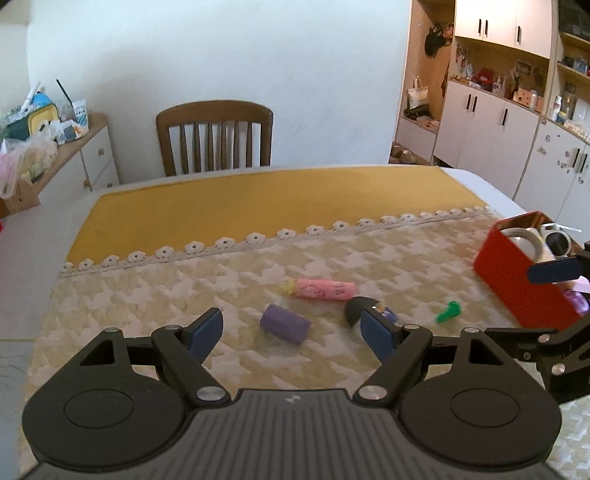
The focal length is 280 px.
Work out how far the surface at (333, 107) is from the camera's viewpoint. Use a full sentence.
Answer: The estimated depth of the surface at (333, 107) from the camera is 107.9 cm.
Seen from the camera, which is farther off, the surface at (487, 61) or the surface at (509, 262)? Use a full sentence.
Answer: Of the two, the surface at (487, 61) and the surface at (509, 262), the farther is the surface at (487, 61).
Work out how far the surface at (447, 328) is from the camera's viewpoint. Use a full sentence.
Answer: The camera sees the surface at (447, 328) at a depth of 22.4 cm.
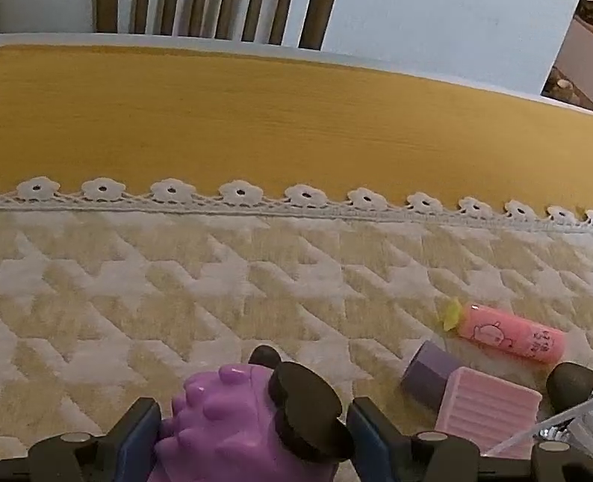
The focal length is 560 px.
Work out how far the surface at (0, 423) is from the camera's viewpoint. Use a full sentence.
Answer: The estimated depth of the surface at (0, 423) from the camera is 16.9 cm.
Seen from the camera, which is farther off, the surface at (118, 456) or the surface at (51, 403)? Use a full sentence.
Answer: Of the two, the surface at (118, 456) and the surface at (51, 403), the farther is the surface at (51, 403).
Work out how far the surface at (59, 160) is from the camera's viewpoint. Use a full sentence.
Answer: The camera sees the surface at (59, 160) at a depth of 28.1 cm.
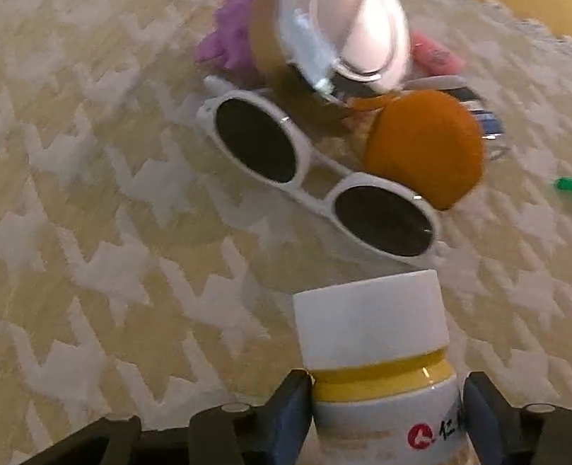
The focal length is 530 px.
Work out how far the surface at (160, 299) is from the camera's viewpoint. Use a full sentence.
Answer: The estimated depth of the surface at (160, 299) from the camera is 19.9 cm.
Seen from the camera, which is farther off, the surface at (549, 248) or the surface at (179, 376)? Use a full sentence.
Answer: Of the two, the surface at (549, 248) and the surface at (179, 376), the farther is the surface at (549, 248).
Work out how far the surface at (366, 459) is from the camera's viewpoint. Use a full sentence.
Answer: The camera sees the surface at (366, 459) at a depth of 12.6 cm.
